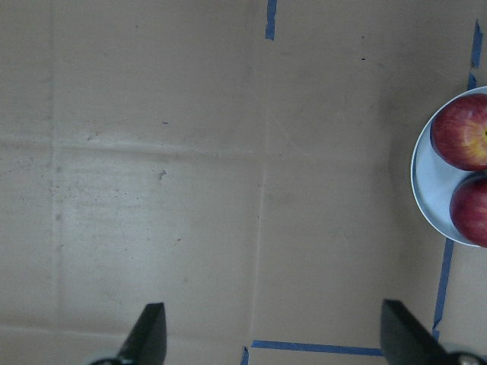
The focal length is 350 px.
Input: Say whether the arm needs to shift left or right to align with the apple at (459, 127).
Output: right
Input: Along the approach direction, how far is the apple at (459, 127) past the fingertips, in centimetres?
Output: about 19.8 centimetres
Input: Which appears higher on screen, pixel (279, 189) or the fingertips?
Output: pixel (279, 189)
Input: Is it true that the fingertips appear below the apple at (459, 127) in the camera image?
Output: yes
